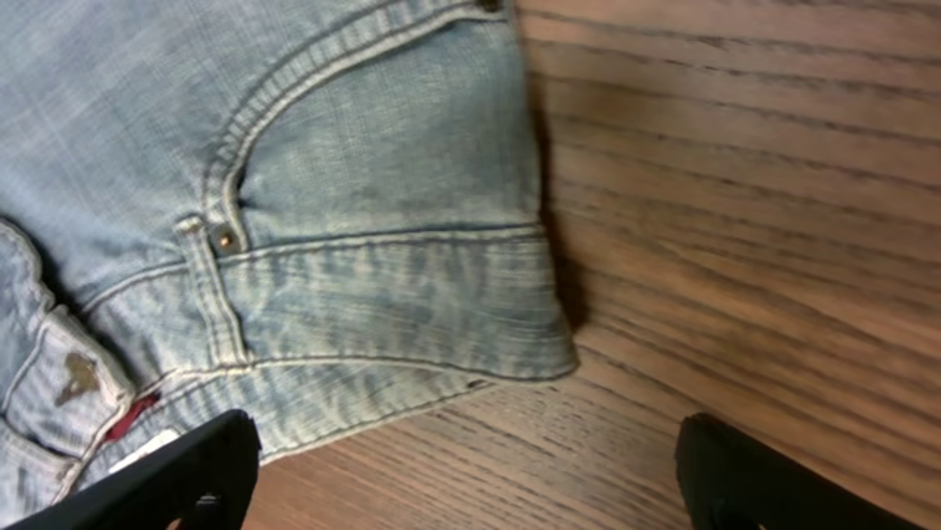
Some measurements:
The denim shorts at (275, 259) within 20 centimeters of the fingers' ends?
Yes.
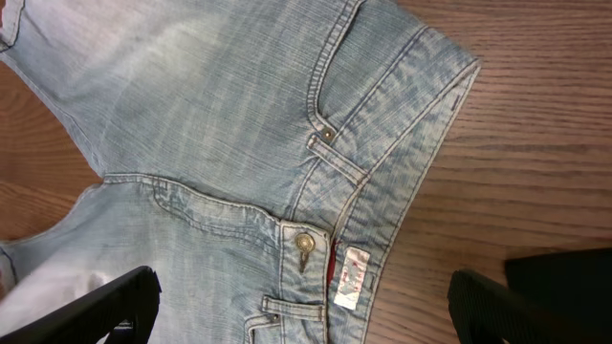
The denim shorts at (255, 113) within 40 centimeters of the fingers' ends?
Yes.
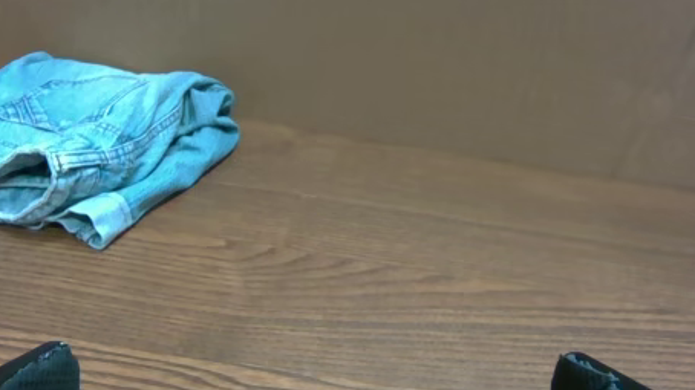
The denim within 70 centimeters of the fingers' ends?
Yes.
